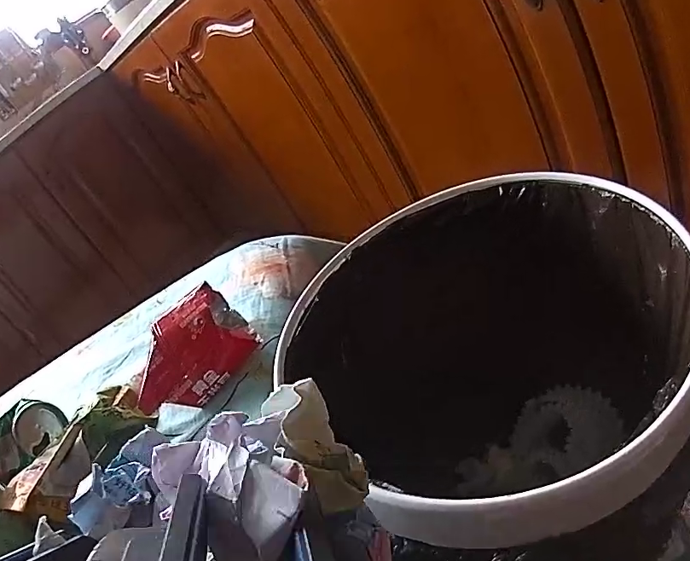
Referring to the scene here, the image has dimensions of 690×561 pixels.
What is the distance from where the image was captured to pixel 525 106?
1.919 ft

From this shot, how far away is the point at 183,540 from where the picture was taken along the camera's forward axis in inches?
3.32

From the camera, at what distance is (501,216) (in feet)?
0.97

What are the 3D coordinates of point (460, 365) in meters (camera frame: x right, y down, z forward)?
(0.073, 0.050, 0.318)

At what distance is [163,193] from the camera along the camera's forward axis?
5.122 ft

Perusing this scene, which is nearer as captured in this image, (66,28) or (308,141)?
(308,141)

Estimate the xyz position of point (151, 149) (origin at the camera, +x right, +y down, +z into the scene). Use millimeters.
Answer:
(-577, -418, 1514)

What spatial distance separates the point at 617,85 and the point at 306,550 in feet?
1.83

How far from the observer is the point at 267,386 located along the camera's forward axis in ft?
0.93

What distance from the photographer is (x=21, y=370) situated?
1.38m

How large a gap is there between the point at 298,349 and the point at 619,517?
0.17 meters

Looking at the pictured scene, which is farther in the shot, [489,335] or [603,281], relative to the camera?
[489,335]

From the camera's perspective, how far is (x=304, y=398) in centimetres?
13.0

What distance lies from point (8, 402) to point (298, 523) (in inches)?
20.99

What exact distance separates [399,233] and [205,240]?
145.1cm

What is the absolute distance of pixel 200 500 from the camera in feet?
0.34

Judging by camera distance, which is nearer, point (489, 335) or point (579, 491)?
point (579, 491)
